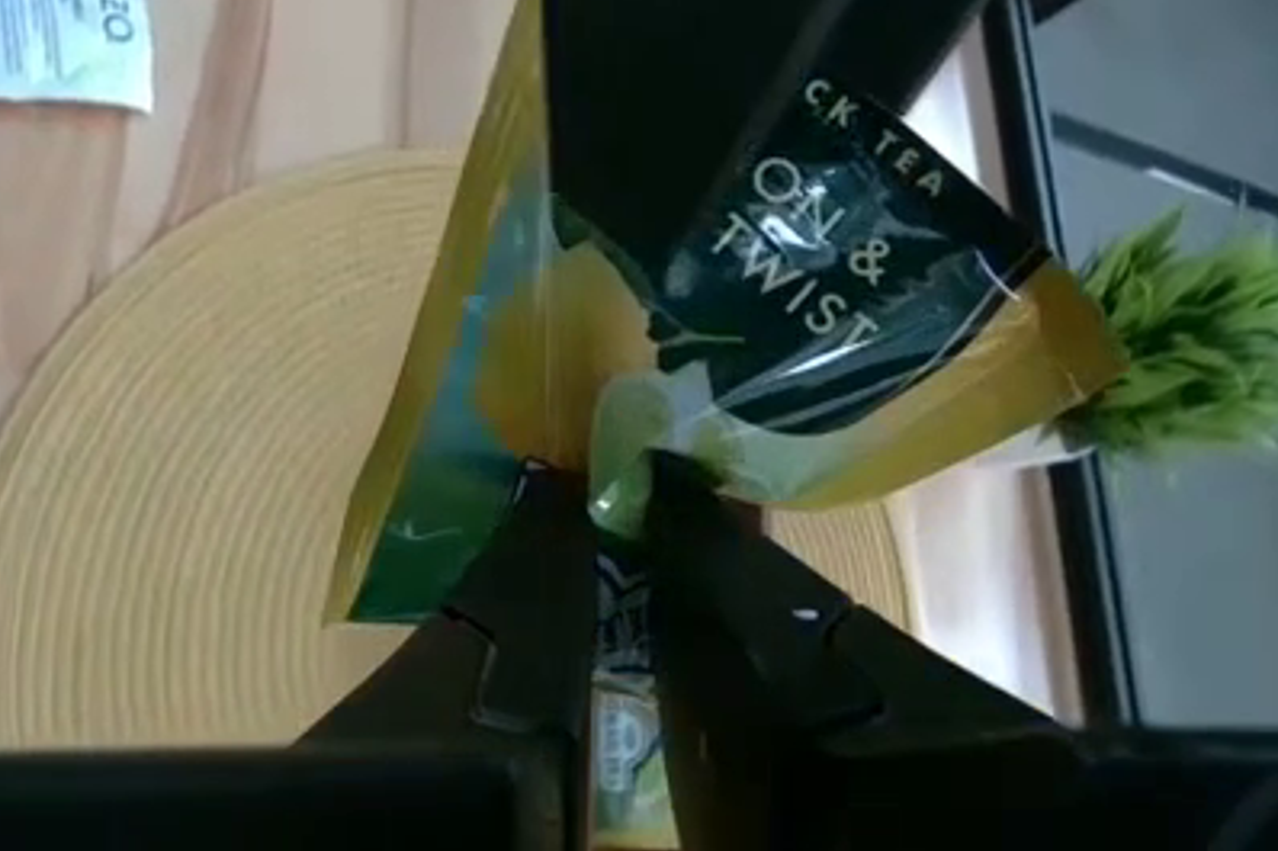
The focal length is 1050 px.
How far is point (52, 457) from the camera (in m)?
0.315
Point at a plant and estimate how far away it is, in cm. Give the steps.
Position in the image: (1221, 313)
Endpoints: (1187, 442), (1233, 239)
Size in the image = √((1233 − 1187)² + (442 − 239)²) = 208 px
True size ≈ 8.0 cm
Distance from the camera = focal length × true size ÷ size in the image = 1050 × 8.0 ÷ 208 = 40.4 cm
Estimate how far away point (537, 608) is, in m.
0.076
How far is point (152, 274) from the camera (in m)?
0.343
